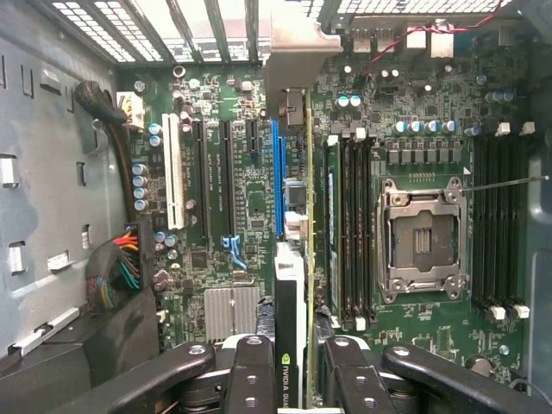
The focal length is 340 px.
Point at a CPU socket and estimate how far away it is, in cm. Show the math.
Position in the image: (423, 223)
Edge pixels: (420, 191), (423, 291)
Apparent size = √((423 - 420)² + (291 - 191)²) = 100 px
Real size ≈ 8.3 cm
Depth = focal length × real size / apparent size = 340 × 8.3 / 100 = 28.2 cm
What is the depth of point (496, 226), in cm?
28.1
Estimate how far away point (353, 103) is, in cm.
26.0
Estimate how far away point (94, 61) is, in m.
0.23
